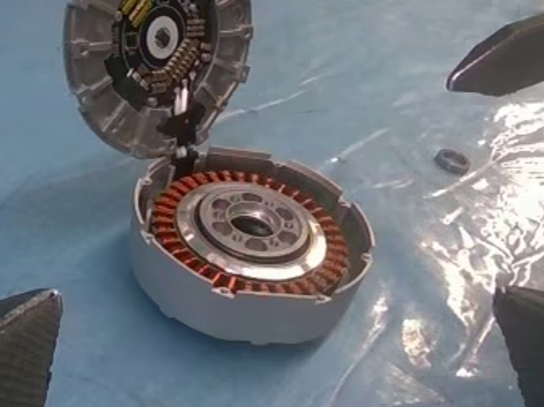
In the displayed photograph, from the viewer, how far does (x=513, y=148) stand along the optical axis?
1.358 feet

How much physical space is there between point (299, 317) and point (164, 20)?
0.119 m

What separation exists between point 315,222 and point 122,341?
89 mm

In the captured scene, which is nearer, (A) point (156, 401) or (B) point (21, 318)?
(B) point (21, 318)

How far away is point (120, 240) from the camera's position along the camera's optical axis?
26.1 cm

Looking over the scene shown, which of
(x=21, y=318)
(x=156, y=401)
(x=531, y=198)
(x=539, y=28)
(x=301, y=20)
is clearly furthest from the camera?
(x=301, y=20)

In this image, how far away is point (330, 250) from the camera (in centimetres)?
24.9

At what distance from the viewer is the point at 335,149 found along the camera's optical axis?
1.180 feet

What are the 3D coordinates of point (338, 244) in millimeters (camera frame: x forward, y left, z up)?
(255, -26, -16)

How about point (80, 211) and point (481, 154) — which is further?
point (481, 154)

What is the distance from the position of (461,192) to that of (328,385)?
169 millimetres

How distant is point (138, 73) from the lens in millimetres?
236

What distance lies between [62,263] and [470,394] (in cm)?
16.2

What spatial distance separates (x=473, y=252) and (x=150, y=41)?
0.595 feet

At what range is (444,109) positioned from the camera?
435 mm

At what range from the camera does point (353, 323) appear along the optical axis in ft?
0.840

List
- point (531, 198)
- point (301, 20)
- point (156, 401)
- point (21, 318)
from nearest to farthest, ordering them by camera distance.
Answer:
1. point (21, 318)
2. point (156, 401)
3. point (531, 198)
4. point (301, 20)

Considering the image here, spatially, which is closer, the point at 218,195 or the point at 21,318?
the point at 21,318

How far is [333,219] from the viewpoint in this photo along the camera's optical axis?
0.270 metres

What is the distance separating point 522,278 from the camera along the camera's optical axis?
310mm

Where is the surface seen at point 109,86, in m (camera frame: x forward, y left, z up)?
(0.224, 0.056, 0.041)

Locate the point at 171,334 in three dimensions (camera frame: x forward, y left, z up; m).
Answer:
(0.227, 0.036, -0.048)

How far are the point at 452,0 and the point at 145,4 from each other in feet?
1.556
